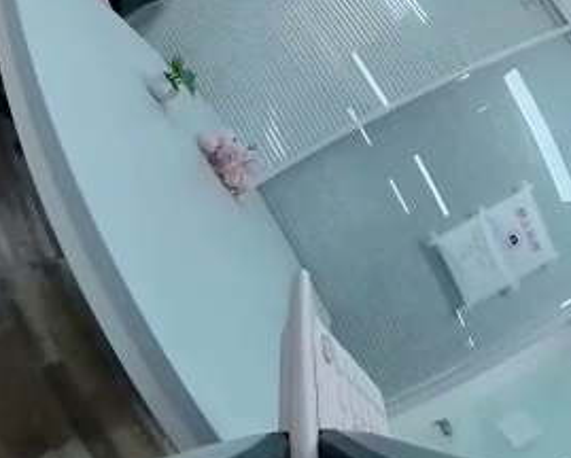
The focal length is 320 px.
depth to the table at (119, 174): 0.37 m
depth to the calculator at (302, 389): 0.10 m
depth to the surface at (317, 204): 1.33 m
depth to the surface at (313, 191): 1.33 m
depth to the surface at (153, 325): 0.28 m
depth to the surface at (9, 300): 0.85 m
range the calculator at (302, 389) to the surface at (9, 300): 1.18 m
camera range to the surface at (436, 234): 1.25 m
